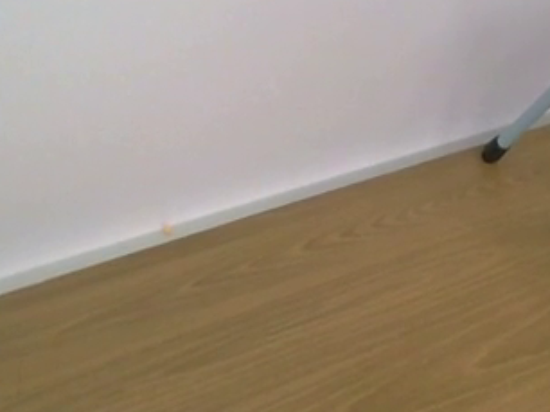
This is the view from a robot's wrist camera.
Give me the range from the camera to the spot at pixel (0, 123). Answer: 515 mm
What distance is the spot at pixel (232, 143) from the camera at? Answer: 607 mm
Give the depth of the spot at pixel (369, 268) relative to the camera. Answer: 554 mm
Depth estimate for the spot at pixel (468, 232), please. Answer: 584 mm
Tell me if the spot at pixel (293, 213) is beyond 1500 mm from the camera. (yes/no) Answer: no
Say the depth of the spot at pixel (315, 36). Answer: 587 mm
